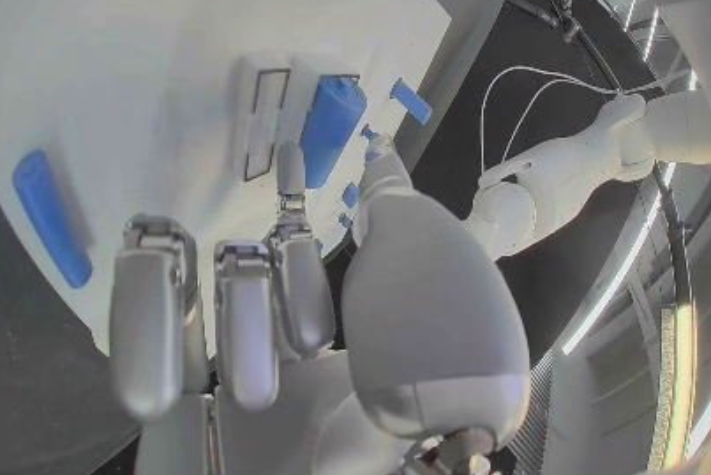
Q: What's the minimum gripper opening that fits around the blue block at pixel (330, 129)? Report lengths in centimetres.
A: 2.7 cm
